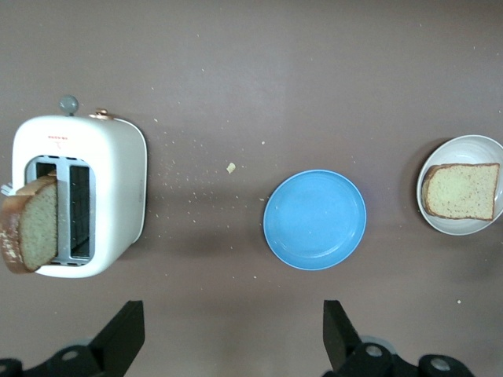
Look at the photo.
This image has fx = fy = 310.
Suppose the slice at pixel <457, 190> is pushed on its right side, camera view. Does it slide toward the toaster at pixel <95, 152>?
Yes

If a torch held at the camera lights two identical objects, which ends up lit more strongly, the toaster at pixel <95, 152> or the slice at pixel <457, 190>?
The toaster

From the camera's view, which side of the toaster at pixel <95, 152> should I push, right or left, to slide it away from the slice at pixel <457, 190>?
Right

When painting this scene from back to front, would the toaster at pixel <95, 152> be painted before the slice at pixel <457, 190>?
No

